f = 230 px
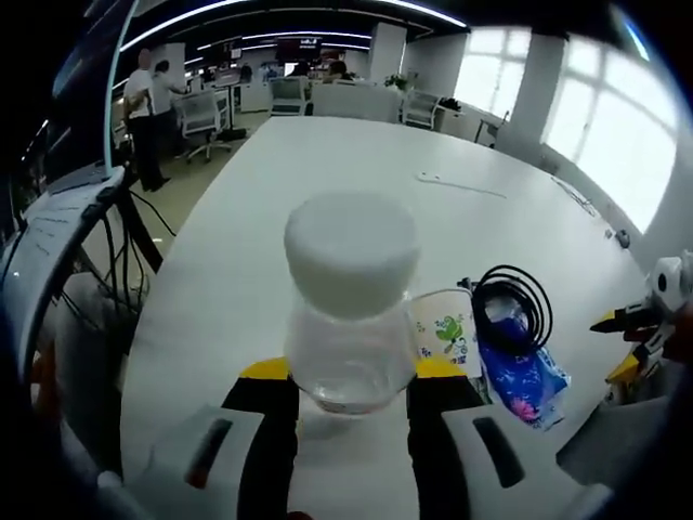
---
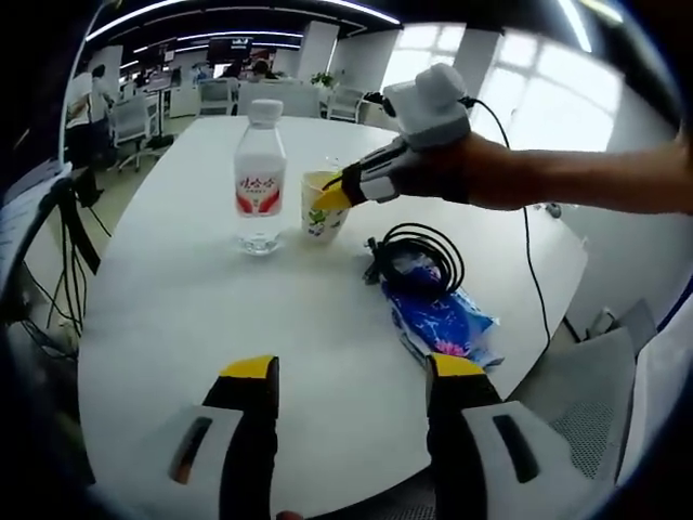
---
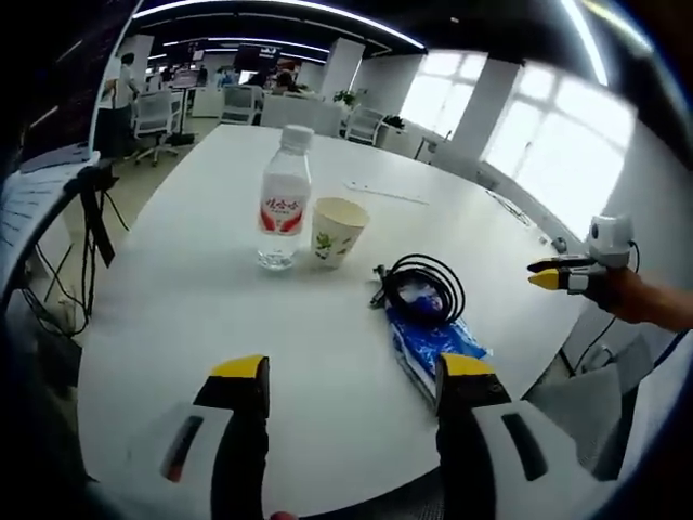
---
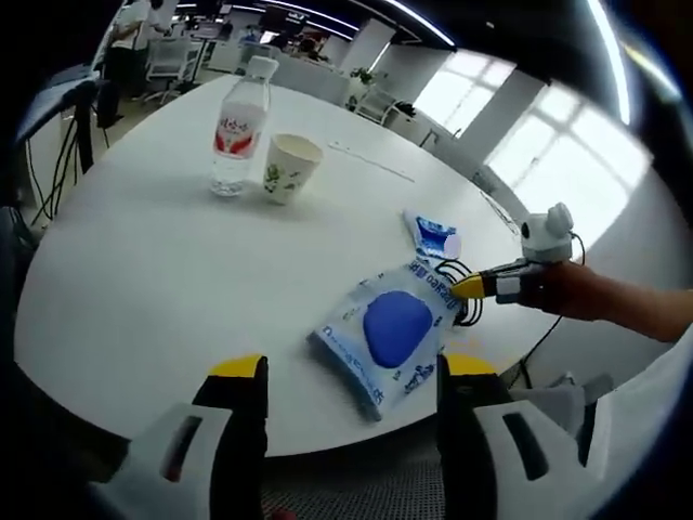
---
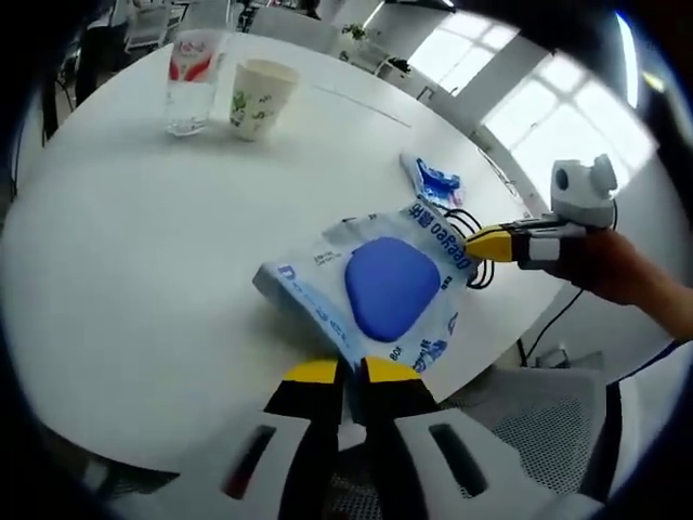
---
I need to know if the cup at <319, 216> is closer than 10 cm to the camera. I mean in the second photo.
no
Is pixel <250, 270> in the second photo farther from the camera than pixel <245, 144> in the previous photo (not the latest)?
yes
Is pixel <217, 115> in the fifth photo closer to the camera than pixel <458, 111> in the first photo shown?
yes
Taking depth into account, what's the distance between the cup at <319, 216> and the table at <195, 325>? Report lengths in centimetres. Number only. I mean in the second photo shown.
18.4
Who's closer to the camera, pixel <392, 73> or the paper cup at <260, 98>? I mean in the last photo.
paper cup at <260, 98>
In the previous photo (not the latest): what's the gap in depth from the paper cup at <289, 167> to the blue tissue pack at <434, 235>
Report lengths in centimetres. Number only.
18.2
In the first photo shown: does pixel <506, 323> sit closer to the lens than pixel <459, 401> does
no
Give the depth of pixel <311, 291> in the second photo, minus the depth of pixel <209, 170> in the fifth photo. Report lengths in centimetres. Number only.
8.3
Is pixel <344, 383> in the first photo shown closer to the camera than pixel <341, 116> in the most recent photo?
yes
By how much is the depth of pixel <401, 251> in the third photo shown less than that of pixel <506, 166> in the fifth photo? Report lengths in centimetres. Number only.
160.6
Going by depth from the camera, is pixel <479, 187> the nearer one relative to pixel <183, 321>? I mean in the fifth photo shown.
no
